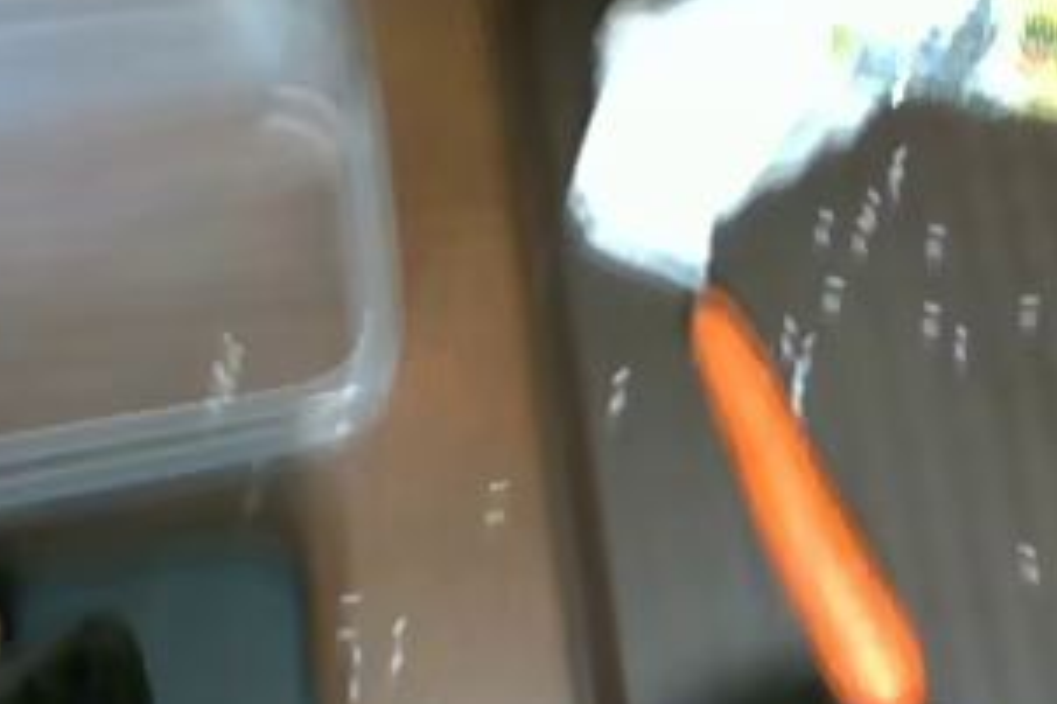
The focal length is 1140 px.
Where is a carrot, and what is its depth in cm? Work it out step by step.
Location: (855, 618)
Edges: (757, 531), (836, 495)
Size in the image = √((836 − 757)² + (531 − 495)²) = 87 px
Physical size ≈ 2.7 cm
Distance from the camera = focal length × physical size / size in the image = 1140 × 2.7 / 87 = 35.4 cm
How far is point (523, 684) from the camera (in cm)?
34.5
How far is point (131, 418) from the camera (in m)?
0.347
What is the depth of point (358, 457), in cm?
35.4
